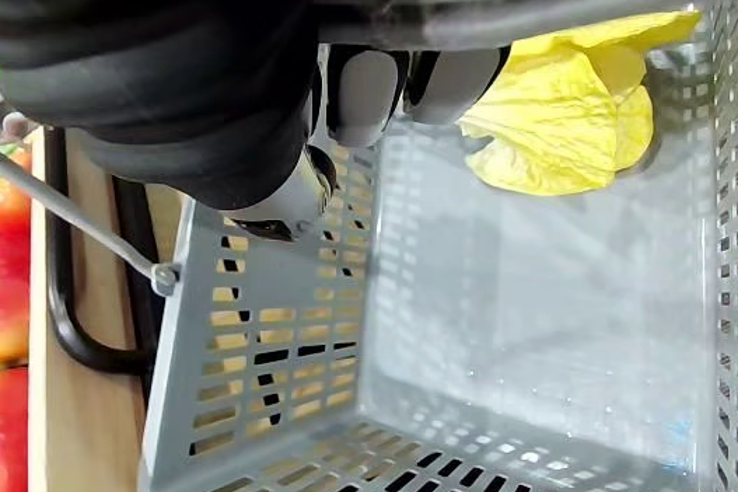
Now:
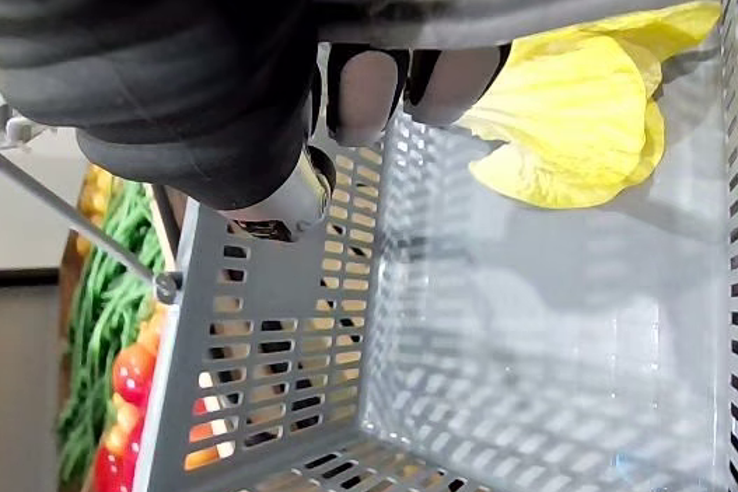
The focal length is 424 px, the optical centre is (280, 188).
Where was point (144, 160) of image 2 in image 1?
on the gripper
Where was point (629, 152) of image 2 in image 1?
[604, 162]
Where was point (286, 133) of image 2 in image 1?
on the gripper
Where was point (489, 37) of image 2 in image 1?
on the gripper
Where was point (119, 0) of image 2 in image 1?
on the gripper
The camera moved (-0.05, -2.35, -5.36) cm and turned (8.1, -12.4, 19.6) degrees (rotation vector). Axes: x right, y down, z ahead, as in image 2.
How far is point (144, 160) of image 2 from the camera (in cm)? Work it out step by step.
In image 1: it moves with the camera, so can't triangulate
Depth ≈ 7.4 cm
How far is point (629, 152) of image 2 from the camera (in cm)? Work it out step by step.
In image 1: (604, 162)
Lens distortion: small
Corrected for the turn = (604, 162) rotated by (-8.1, 12.4, -19.6) degrees = (745, 76)
Disparity in x = 745 - 629 = 116 px
Pixels from centre = 745 - 280 = 465 px
Depth = (focal length × move right - pixels from centre × move ahead) / disparity = (424 × (-0.05) - 465 × (-5.36)) / 116 = (-21.2 - (-2492.4)) / 116 = 2471.2 / 116 = 21.3 cm
